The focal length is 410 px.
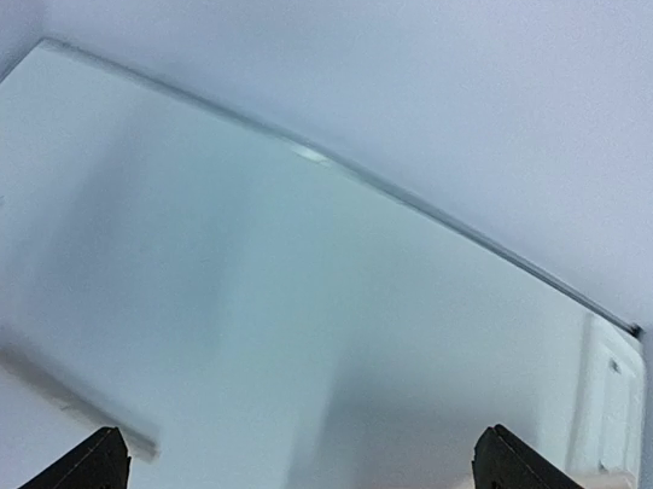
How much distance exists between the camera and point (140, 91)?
1.350 ft

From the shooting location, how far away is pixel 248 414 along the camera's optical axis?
325 mm

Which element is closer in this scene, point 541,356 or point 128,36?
point 128,36

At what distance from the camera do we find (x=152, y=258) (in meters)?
0.344

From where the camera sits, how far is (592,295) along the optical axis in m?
0.649

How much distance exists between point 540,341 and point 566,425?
135 mm

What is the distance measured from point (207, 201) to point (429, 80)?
24.7cm

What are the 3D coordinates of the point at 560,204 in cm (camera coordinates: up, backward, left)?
(5.1, -47.6, -30.5)

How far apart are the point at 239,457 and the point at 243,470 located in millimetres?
12

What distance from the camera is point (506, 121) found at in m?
0.389

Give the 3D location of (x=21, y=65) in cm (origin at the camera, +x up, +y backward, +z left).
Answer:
(21.0, -35.3, 35.2)

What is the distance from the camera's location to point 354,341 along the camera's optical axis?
399mm

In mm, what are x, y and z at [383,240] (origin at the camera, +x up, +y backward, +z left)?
(4, -467, -65)

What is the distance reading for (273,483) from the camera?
308 millimetres

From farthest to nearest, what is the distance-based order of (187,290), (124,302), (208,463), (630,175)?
(630,175) → (187,290) → (124,302) → (208,463)

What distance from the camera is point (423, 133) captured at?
1.401 feet

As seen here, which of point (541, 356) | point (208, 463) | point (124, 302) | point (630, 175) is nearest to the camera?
point (208, 463)

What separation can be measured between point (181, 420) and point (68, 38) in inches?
16.89

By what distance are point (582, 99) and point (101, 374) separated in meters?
0.506

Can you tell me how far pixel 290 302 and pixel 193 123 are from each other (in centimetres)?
22.2

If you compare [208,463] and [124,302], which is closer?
[208,463]

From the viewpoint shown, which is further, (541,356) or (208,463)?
(541,356)

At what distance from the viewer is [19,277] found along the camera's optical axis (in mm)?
282
